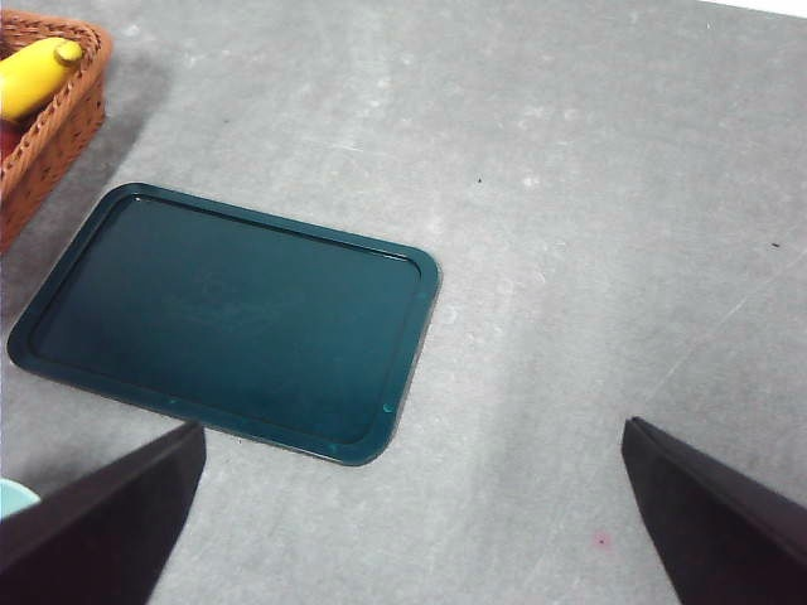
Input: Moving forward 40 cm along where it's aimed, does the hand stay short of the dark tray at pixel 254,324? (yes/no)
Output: No.
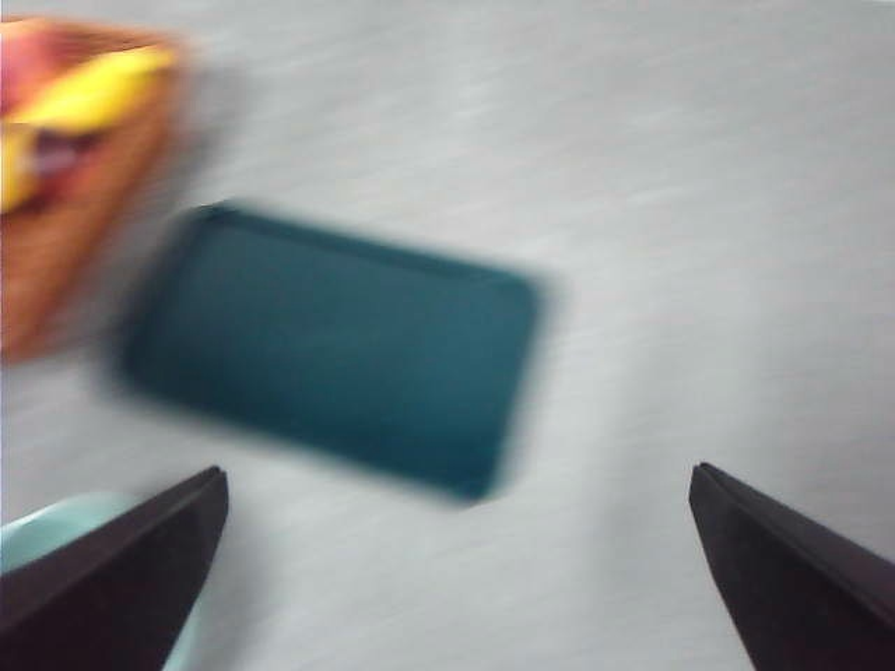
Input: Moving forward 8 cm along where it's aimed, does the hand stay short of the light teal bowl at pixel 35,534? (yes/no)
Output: Yes.
